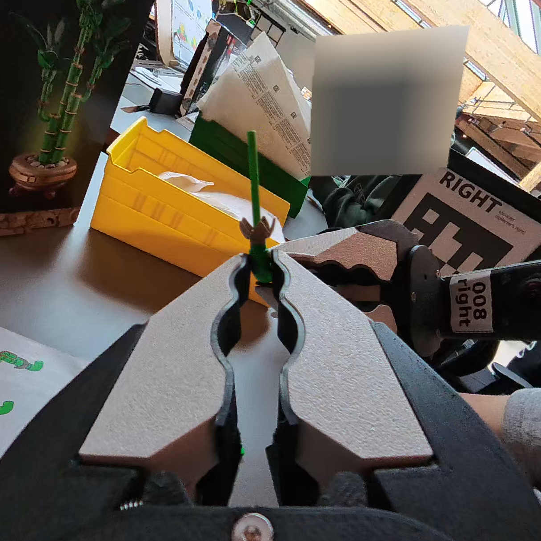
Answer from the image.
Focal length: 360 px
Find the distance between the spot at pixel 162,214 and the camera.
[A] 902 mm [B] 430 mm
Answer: [B]
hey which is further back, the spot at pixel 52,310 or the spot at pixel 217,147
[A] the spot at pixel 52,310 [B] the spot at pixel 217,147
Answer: [B]
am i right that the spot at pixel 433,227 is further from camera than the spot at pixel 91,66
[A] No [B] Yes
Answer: [B]
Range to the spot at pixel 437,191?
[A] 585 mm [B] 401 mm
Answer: [A]
